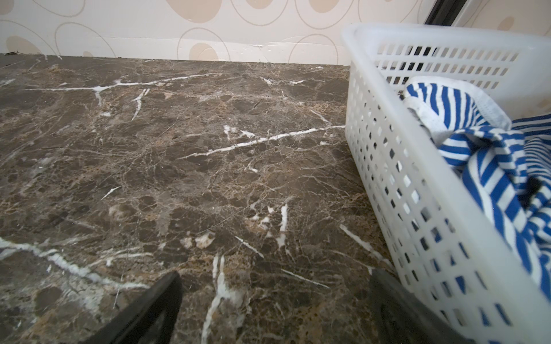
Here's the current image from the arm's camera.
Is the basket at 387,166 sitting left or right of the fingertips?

right

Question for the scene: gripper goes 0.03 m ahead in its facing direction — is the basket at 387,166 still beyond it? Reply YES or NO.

YES

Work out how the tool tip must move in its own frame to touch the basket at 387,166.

0.082 m right; 0.027 m up; 0.066 m forward

